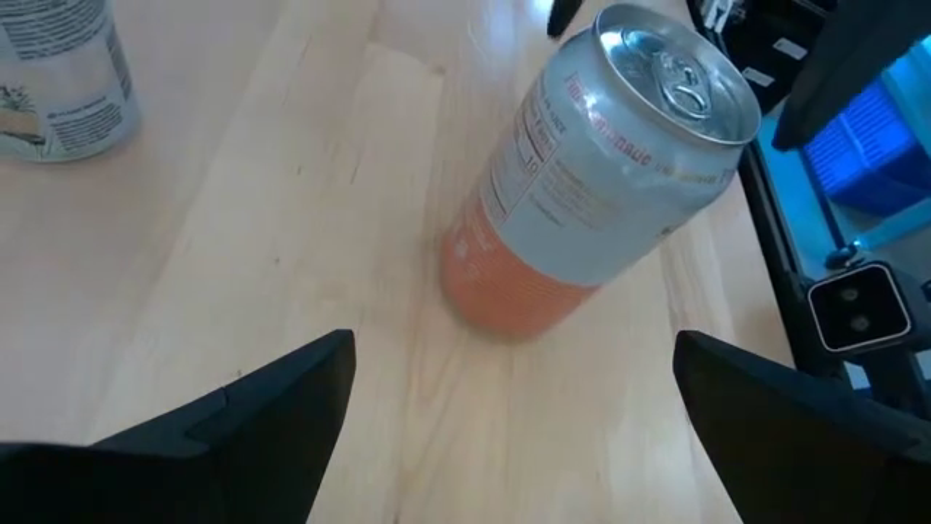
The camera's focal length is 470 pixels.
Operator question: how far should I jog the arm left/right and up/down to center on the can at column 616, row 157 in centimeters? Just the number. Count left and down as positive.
-2.8, -4.0

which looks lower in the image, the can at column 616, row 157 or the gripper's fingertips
the gripper's fingertips

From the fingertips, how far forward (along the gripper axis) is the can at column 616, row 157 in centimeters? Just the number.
2.8

